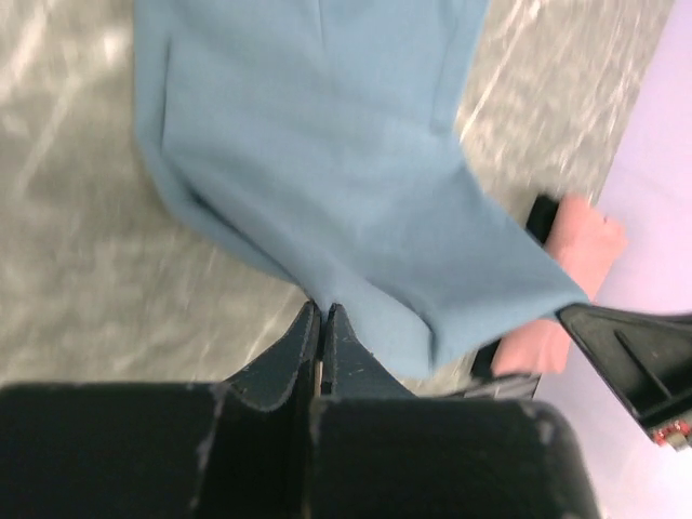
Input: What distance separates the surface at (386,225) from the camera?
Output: 318 millimetres
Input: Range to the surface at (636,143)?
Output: 665 millimetres
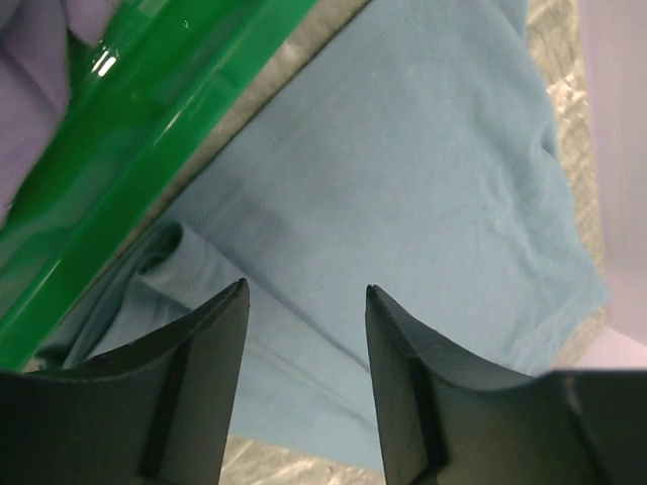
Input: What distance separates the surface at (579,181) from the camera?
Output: 405 millimetres
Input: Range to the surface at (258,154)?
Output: 180 millimetres
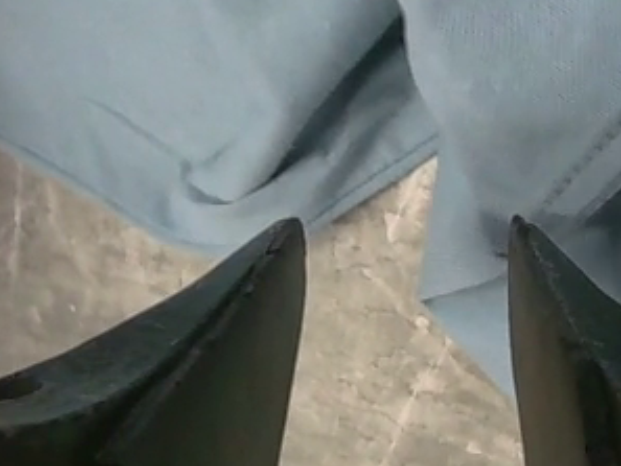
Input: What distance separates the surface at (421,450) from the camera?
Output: 244 millimetres
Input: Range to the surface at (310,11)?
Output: 178 millimetres
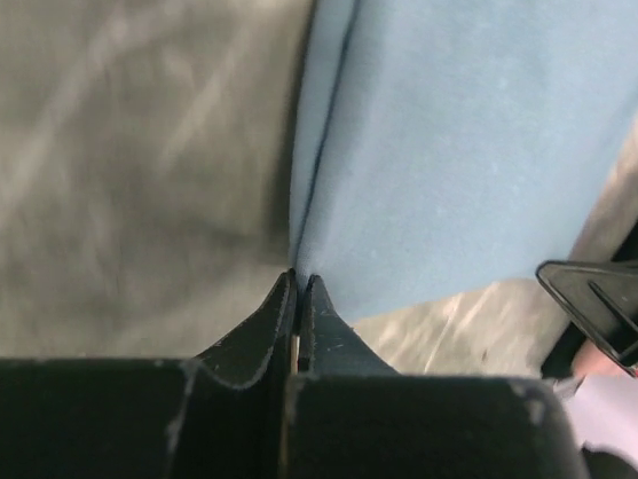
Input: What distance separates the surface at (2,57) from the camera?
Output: 96 millimetres
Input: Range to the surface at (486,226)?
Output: 238 millimetres
